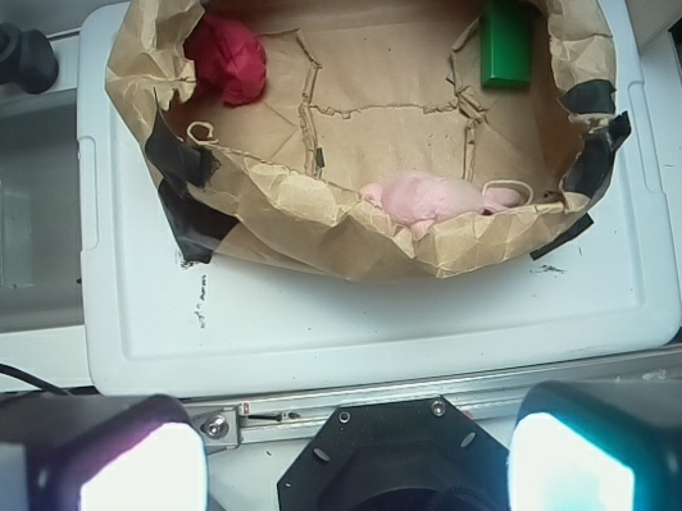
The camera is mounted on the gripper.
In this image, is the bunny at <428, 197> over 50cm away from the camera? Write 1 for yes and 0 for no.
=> 0
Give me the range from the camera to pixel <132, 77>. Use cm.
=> about 21.3cm
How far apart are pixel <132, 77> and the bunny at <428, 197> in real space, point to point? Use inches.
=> about 7.0in
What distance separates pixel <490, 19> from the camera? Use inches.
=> about 11.2in
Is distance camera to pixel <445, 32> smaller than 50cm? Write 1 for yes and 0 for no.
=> 1
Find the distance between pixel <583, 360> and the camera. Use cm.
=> about 28.8cm
